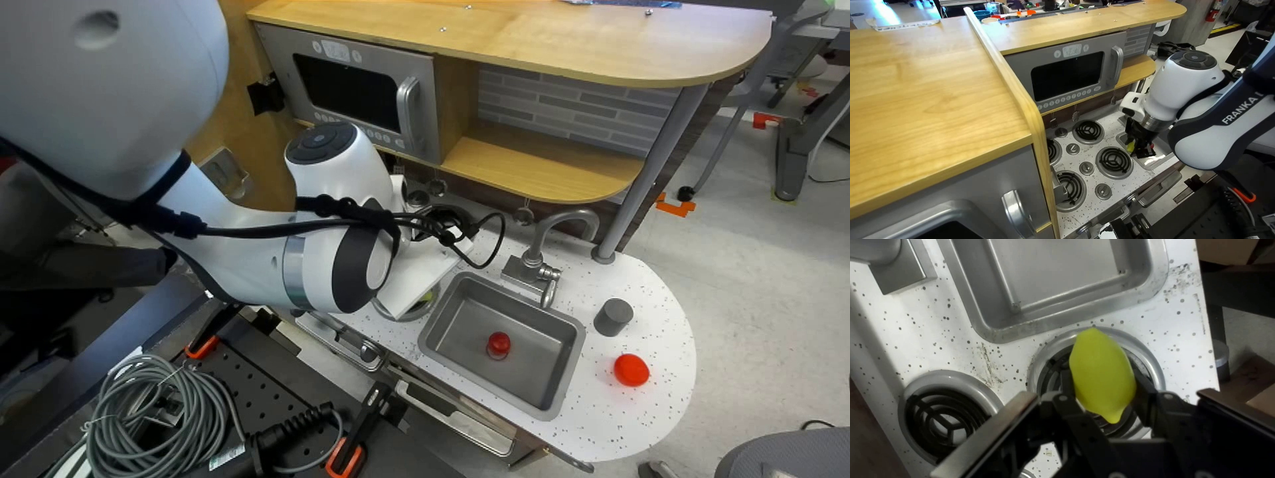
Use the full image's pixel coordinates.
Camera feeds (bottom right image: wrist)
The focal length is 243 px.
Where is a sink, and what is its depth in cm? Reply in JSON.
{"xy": [1049, 323], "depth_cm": 23.0}
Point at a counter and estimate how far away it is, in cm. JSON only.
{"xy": [1185, 348], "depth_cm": 22.7}
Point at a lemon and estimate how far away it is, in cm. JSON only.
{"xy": [1101, 368], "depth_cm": 13.8}
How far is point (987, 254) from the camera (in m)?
0.264
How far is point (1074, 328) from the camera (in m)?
0.240
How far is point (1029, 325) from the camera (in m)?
0.234
